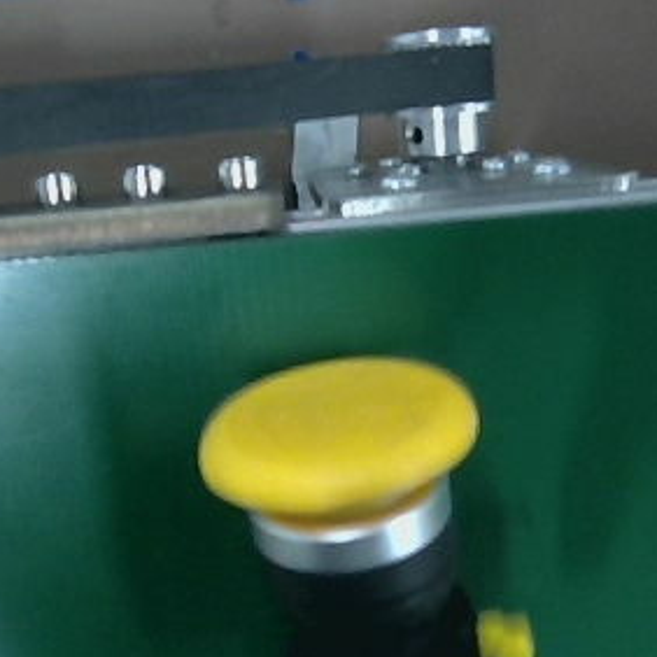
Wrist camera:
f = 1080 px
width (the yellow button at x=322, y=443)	2.6 cm.
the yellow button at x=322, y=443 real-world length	4.2 cm.
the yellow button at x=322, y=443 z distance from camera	15.8 cm.
